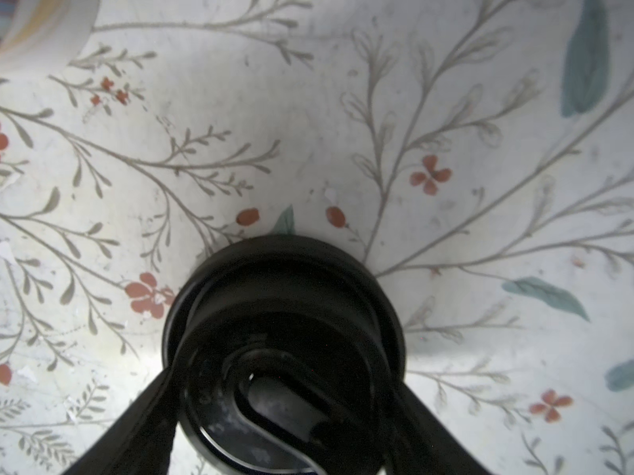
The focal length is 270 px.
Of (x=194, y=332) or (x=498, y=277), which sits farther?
(x=498, y=277)

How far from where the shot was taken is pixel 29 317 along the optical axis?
0.096 meters

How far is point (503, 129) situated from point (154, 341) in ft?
0.482

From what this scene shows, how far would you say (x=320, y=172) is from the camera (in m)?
0.093

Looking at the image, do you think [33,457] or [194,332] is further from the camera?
[33,457]

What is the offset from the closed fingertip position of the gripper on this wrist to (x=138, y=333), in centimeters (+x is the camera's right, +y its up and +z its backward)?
(-6.2, 1.2, -0.7)

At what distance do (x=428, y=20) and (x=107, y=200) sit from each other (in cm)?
12.0

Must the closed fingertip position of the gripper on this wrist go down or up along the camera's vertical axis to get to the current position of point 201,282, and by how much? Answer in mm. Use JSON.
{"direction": "up", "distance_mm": 35}

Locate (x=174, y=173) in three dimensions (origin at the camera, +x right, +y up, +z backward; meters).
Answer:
(-0.051, 0.021, -0.088)

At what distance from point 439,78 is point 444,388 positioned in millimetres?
110

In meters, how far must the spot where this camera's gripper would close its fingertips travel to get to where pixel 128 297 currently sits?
0.068

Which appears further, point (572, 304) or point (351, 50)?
point (572, 304)

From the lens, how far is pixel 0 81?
75mm

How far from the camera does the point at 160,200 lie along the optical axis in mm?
90

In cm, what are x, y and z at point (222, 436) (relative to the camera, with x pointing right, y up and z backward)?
(-3.2, -6.3, -8.7)

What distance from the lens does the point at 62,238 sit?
0.089 m

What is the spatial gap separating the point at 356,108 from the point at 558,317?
10.6 centimetres

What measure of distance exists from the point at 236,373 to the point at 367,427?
0.140 ft

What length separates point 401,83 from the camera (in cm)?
8.8

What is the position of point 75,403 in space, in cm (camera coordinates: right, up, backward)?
(-10.9, -7.0, -10.7)

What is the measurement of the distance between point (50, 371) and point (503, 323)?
7.43 inches

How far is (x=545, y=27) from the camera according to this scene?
3.51 inches

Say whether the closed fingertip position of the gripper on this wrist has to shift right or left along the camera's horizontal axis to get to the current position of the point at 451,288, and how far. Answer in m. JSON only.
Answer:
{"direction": "right", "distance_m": 0.062}

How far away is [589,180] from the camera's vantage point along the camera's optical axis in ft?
0.336

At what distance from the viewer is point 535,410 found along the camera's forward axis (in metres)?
0.125
